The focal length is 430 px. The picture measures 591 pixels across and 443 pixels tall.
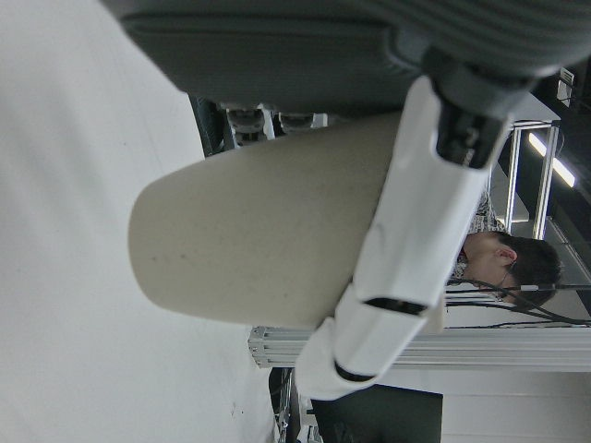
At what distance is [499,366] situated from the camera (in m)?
0.64

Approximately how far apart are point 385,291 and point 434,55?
49 millimetres

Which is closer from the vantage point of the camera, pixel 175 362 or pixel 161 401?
pixel 161 401

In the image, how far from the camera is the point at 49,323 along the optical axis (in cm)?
30.0

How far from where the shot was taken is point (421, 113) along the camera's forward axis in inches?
3.23

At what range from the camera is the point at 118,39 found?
396 mm

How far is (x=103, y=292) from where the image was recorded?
359 mm

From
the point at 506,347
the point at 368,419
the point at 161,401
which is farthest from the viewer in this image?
the point at 368,419

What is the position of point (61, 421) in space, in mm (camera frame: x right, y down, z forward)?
(-169, 145, 306)

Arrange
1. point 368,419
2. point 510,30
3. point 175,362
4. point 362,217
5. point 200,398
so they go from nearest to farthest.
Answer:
point 510,30 → point 362,217 → point 175,362 → point 200,398 → point 368,419

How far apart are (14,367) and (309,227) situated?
257 millimetres

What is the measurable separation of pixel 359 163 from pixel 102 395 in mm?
337

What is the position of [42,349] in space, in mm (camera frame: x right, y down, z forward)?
(-175, 89, 294)

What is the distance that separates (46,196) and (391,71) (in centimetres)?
29.1

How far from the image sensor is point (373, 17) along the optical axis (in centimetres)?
8.1

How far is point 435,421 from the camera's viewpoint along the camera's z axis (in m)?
1.01

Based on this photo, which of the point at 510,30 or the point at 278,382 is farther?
the point at 278,382

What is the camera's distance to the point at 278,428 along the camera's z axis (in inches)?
32.90

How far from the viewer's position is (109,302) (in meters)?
0.36

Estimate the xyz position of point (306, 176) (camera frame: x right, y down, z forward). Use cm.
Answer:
(0.3, -1.2, 11.9)

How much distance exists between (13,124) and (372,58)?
281 mm

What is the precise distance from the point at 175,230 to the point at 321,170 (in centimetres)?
5.0

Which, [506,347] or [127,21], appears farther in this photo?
[506,347]
